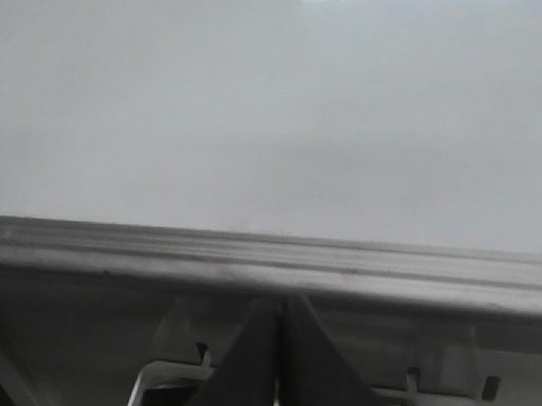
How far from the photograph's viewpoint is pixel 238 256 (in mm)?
206

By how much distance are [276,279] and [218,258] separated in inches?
0.99

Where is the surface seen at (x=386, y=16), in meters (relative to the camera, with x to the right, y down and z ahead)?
(0.043, -0.069, 0.192)

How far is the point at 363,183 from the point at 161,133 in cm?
8.3

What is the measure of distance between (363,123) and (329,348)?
12.0cm

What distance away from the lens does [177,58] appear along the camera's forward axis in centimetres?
20.8

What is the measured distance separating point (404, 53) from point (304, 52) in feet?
0.122

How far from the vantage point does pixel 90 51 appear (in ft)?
0.709

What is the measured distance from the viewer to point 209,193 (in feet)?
0.686

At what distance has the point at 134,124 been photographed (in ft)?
0.698

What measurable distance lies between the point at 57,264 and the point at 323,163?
0.111 m

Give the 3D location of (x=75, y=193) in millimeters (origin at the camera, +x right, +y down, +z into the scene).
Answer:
(-81, -4, 220)

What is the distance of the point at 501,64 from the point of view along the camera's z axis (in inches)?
7.25

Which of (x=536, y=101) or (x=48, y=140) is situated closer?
(x=536, y=101)

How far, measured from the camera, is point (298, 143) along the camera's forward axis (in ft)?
0.653

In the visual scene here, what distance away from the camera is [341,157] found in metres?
0.196

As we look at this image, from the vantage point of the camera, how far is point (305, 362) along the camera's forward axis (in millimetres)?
86

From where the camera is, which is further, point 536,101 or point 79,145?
point 79,145

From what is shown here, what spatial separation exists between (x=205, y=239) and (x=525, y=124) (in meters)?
0.126

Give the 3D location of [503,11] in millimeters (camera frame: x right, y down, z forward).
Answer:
(82, -68, 184)

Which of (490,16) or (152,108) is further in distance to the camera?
(152,108)
